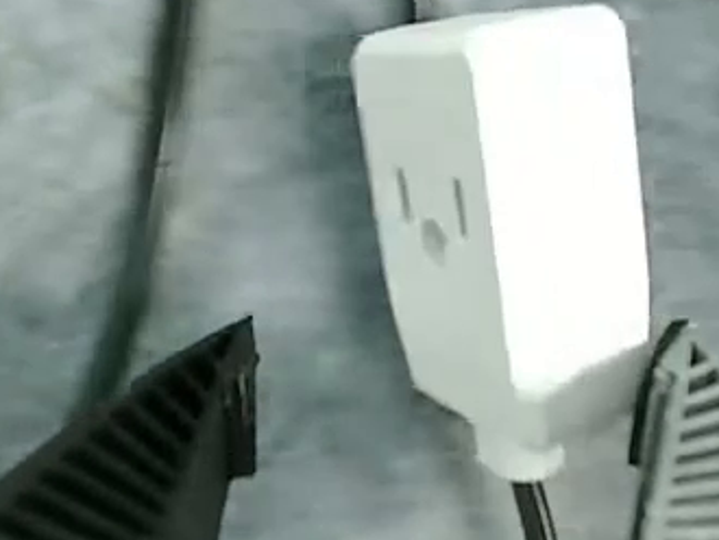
**Question:** How much farther than pixel (663, 499) is pixel (415, 460) from the camera in millimeters? Use a full sentence.
**Answer:** Behind pixel (663, 499), at a greater camera distance, sits pixel (415, 460), by 50 millimetres.

**Question:** How much distance lies between pixel (253, 240) and pixel (125, 325), point to point in millimeters? Use a full sentence.
**Answer:** The actual distance between pixel (253, 240) and pixel (125, 325) is close to 23 millimetres.

**Question:** Work out how far pixel (354, 480) is from the camera's viewpoint. (Unit: millimeters) Use a full sentence.
**Answer:** The picture puts pixel (354, 480) at a depth of 145 millimetres.

**Question:** How far apart, point to point, are pixel (663, 499) and pixel (354, 480) in millimeters? Use a full sentence.
**Answer:** In the real scene, pixel (663, 499) and pixel (354, 480) are separated by 59 millimetres, point to point.

**Question:** how far is it pixel (162, 197) to pixel (378, 449)
(Unit: millimeters) Use a full sentence.
**Answer:** The Euclidean distance from pixel (162, 197) to pixel (378, 449) measures 48 millimetres.

**Question:** How far off is pixel (125, 325) from whoever took this picture in millimeters? Use a full sentence.
**Answer:** Seen from the camera, pixel (125, 325) lies at a depth of 144 millimetres.

